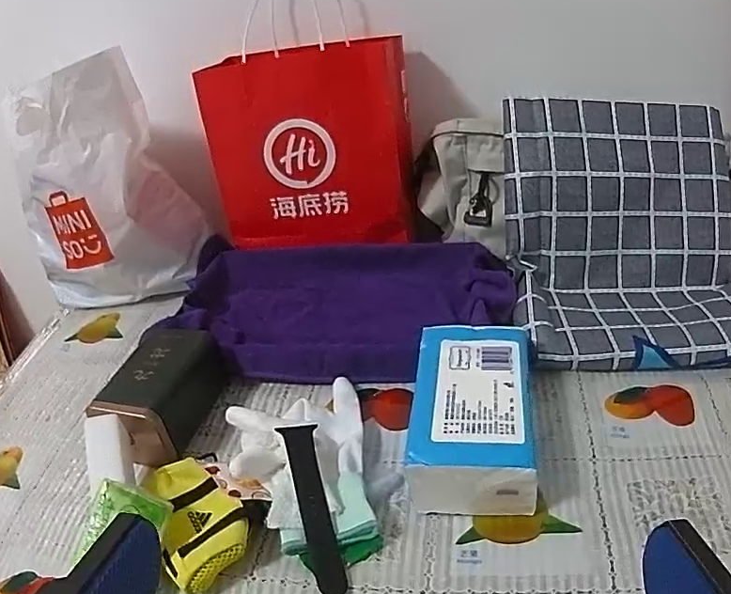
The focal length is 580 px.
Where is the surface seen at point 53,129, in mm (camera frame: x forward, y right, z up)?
(579, -359, 200)

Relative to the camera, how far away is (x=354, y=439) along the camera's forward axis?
448 millimetres

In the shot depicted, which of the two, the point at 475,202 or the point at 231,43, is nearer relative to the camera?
the point at 475,202

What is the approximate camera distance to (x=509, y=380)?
425 millimetres

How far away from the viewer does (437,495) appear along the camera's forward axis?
38.2 cm

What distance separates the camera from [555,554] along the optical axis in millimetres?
347

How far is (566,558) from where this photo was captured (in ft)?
1.119

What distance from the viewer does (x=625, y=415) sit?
17.55 inches

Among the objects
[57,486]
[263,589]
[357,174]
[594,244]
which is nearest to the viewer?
[263,589]

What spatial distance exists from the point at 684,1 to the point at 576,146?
0.303 meters

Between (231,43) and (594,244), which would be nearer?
(594,244)

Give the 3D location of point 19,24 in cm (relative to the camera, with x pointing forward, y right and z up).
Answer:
(71.5, -54.1, 43.6)

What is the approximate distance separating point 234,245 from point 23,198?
0.303 meters

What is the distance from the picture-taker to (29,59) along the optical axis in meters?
0.744

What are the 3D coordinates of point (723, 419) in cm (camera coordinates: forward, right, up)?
(42.5, 30.9, -10.0)

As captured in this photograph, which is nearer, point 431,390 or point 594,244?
point 431,390

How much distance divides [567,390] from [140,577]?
450 mm

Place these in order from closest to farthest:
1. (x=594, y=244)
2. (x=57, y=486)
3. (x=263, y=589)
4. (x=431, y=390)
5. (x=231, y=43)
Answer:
(x=263, y=589), (x=431, y=390), (x=57, y=486), (x=594, y=244), (x=231, y=43)

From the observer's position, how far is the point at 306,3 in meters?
0.681

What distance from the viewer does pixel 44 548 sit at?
1.302ft

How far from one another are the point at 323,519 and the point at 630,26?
2.230 ft

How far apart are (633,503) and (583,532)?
0.161ft

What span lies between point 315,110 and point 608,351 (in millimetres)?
404
